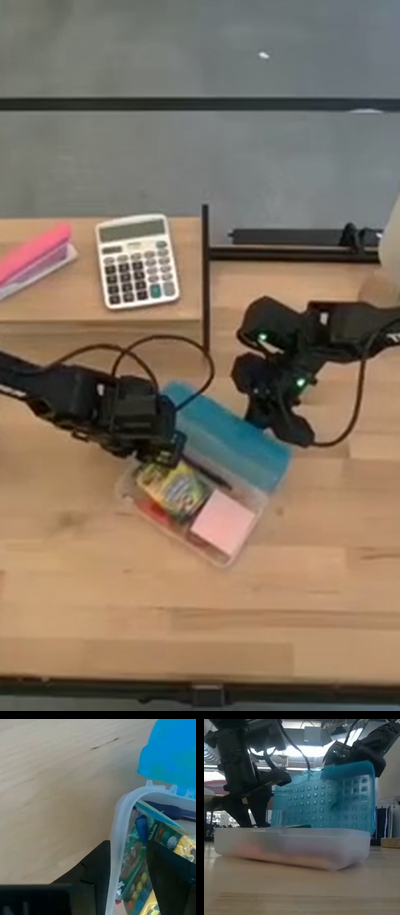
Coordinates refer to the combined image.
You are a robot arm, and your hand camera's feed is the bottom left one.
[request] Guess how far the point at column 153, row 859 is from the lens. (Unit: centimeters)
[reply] 8.4
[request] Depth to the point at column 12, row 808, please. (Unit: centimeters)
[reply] 12.0
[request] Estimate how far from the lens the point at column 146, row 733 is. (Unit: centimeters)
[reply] 13.0
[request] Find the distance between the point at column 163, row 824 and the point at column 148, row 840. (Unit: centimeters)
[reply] 1.6
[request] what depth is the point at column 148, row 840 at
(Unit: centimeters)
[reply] 10.2
